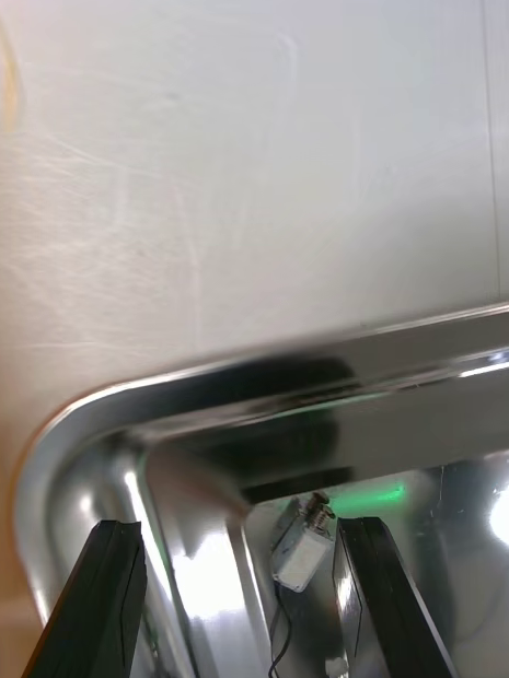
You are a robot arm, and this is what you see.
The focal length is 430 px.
Input: How far apart are the metal tray @ (321, 359) and the surface at (478, 481) in real space, point to point?
Output: 7.2 cm
Input: Let me know the depth of the surface at (388, 107).
Output: 12.4 cm
Input: Is the surface at (211, 79) nearer the camera than the surface at (182, 449), or is it the reverse?
Output: the surface at (211, 79)
